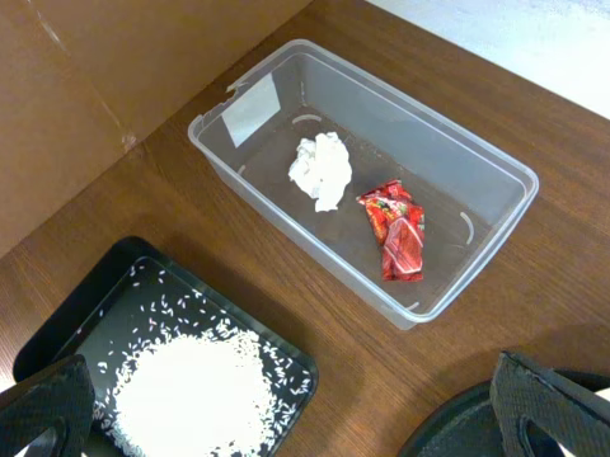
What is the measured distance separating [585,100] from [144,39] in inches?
21.39

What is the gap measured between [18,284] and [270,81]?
390 millimetres

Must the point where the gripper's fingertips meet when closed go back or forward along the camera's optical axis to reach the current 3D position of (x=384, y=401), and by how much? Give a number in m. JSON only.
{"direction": "forward", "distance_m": 0.299}

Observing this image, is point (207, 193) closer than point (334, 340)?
No

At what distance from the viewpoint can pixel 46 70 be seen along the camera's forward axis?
412mm

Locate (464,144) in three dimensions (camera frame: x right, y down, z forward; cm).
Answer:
(15.9, -8.4, 41.4)

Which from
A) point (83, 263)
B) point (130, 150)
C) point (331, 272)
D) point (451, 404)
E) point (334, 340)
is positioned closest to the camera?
point (451, 404)

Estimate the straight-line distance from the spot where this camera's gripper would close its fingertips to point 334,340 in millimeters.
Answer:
340

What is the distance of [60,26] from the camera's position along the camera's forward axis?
0.40m

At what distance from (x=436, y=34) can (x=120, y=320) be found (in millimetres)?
572

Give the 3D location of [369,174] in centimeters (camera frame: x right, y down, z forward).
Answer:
(7.8, -6.6, 50.8)

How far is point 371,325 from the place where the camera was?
0.43 meters

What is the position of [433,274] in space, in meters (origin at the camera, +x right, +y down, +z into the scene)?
(0.138, 0.050, 0.445)

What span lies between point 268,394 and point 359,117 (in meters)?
0.33

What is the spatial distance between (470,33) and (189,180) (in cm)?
42.8

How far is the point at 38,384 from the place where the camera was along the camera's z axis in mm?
75

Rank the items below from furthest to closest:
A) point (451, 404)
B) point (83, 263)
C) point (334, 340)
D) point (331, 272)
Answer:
1. point (83, 263)
2. point (331, 272)
3. point (334, 340)
4. point (451, 404)

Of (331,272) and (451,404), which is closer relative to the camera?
(451,404)

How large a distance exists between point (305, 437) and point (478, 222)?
0.957 feet

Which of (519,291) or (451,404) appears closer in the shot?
(451,404)

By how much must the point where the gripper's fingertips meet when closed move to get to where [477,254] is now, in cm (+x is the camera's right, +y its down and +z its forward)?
(15.0, -1.2, 26.0)

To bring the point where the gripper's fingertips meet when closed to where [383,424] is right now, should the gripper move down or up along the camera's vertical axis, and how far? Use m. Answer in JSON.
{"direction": "down", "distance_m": 0.150}

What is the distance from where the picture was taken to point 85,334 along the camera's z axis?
44.5 centimetres

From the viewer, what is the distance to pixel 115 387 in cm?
41.7

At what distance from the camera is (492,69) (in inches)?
22.24

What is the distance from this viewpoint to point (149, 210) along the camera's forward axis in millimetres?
516

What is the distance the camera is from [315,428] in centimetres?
38.9
